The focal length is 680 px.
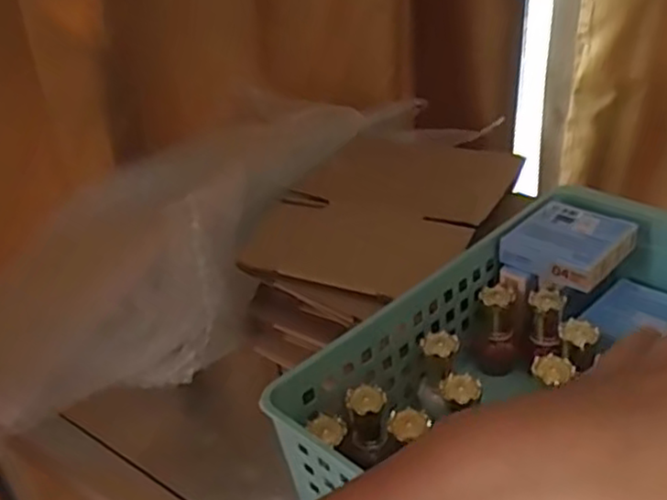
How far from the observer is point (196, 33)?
62.0cm

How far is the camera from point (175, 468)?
2.444ft

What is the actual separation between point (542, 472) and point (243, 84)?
543 mm

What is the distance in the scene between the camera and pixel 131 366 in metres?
0.462

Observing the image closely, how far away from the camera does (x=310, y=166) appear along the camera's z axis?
58.6 cm

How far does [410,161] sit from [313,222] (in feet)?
0.364

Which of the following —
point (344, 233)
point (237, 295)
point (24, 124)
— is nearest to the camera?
point (237, 295)

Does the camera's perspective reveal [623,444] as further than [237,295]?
No

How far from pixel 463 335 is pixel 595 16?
2.194 feet

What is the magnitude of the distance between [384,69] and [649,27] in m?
0.466

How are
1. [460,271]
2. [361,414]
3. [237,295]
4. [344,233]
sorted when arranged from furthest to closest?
[344,233], [237,295], [460,271], [361,414]

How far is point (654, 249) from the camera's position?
45.9cm

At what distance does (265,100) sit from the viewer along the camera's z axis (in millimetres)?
700

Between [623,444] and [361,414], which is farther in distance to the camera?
[361,414]

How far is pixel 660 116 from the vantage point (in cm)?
110.1

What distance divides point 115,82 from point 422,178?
0.279m

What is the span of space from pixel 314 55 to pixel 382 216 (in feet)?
0.670

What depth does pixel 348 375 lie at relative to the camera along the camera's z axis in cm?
38.8

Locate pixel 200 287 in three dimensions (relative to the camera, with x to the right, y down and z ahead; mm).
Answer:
(-93, 26, 474)

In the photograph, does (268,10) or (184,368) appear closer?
(184,368)

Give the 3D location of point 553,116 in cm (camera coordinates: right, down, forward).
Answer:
(33.1, -20.0, 103.1)

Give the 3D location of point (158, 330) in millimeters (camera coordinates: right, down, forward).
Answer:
(-122, 56, 473)

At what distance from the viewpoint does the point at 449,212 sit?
0.627 metres
